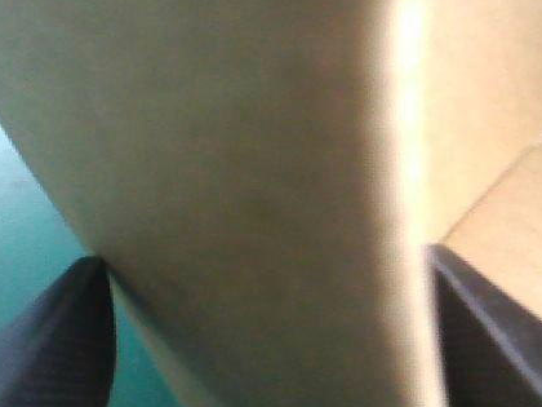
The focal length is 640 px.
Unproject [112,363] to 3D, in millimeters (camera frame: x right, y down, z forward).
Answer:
(-28, 28, 116)

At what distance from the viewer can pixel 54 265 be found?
32.0cm

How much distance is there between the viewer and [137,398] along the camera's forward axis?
1.074 ft

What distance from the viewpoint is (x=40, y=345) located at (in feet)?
0.287

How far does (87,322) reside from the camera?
103 mm

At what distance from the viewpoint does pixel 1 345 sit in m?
0.088

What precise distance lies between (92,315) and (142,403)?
9.40 inches

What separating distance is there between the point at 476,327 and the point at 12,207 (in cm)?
27.2

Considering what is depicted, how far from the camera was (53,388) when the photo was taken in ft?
0.296

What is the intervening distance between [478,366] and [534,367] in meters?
0.013

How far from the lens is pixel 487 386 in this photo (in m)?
0.090

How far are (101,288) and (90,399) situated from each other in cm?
1.7

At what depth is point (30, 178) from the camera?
321 mm

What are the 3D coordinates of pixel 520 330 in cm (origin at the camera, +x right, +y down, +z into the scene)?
(3.3, 1.7, 8.9)

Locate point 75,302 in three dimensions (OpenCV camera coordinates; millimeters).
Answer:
(-30, 15, 99)

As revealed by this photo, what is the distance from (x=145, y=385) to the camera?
0.330m
